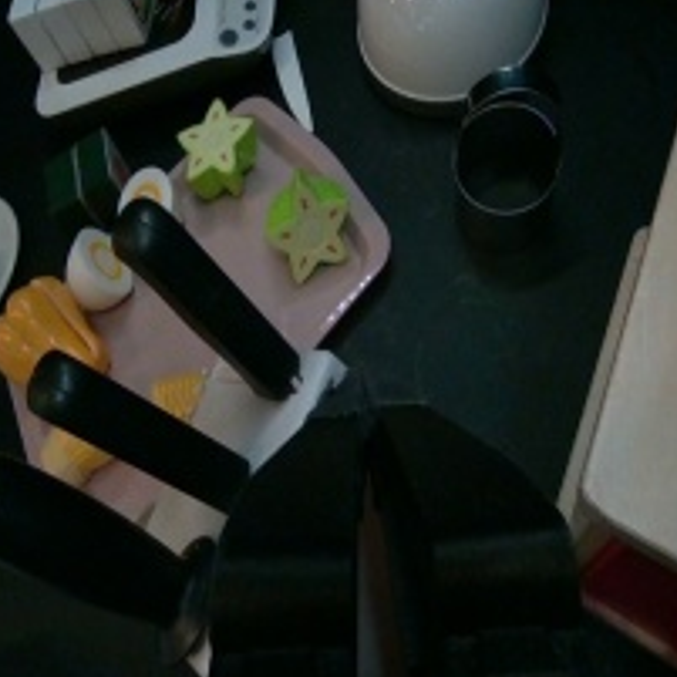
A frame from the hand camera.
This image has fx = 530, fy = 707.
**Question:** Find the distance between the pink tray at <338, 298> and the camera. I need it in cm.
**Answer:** about 29.5 cm

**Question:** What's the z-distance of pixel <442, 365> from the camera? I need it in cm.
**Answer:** about 27.0 cm

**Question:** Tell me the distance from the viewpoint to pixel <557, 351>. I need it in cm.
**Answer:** about 25.9 cm

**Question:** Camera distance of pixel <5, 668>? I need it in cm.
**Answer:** about 26.4 cm

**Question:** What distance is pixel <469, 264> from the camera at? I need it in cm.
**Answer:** about 28.9 cm

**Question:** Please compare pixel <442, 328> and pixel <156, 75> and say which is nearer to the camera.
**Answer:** pixel <442, 328>

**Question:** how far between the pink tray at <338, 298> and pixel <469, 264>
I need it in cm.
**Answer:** about 7.3 cm

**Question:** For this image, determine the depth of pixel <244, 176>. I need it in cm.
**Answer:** about 34.5 cm

